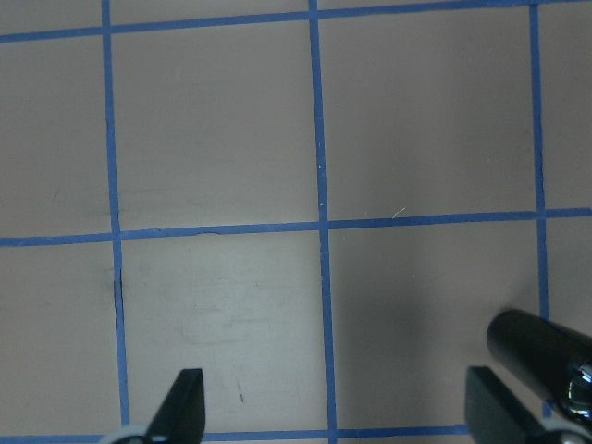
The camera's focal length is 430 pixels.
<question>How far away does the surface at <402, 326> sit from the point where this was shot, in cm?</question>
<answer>The range from the camera to the surface at <402, 326> is 48.2 centimeters.</answer>
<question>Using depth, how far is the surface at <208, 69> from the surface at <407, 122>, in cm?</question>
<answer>Going straight from the surface at <208, 69> to the surface at <407, 122> covers 23.3 centimeters.</answer>
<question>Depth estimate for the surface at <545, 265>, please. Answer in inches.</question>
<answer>The surface at <545, 265> has a depth from the camera of 18.6 inches.</answer>
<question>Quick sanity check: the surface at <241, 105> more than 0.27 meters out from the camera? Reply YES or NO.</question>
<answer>YES</answer>
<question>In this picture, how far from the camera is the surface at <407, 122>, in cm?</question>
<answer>The surface at <407, 122> has a depth from the camera of 47.8 centimeters.</answer>
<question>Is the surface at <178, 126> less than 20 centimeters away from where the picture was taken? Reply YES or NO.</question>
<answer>NO</answer>
